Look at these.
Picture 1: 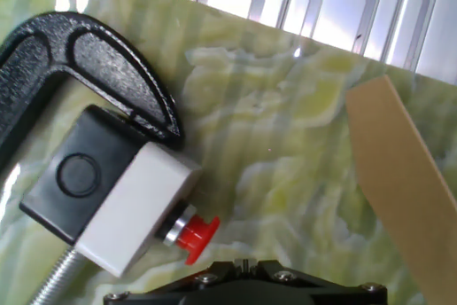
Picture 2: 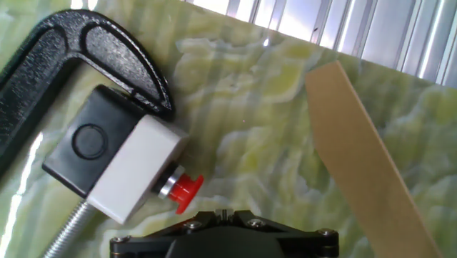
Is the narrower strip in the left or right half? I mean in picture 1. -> right
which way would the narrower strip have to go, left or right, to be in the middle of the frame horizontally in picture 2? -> left
